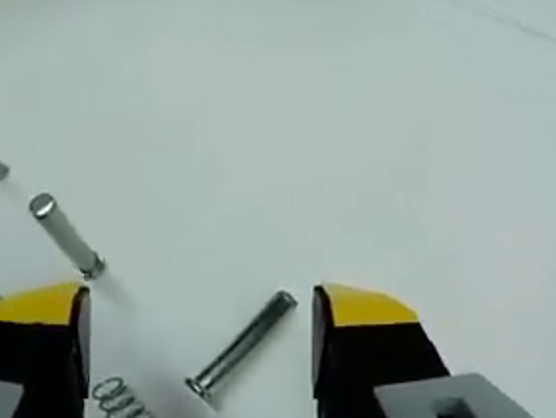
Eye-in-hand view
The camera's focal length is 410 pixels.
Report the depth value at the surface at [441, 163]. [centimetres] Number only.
23.3
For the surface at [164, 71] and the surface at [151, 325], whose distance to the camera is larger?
surface at [164, 71]
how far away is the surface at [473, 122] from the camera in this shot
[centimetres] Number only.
25.0
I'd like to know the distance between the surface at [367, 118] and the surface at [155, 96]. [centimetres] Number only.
14.9
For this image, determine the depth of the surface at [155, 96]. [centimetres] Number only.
27.8
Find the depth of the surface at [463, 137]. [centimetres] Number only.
24.3
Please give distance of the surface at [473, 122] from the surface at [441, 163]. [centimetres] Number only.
4.6
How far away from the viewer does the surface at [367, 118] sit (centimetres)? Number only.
25.6
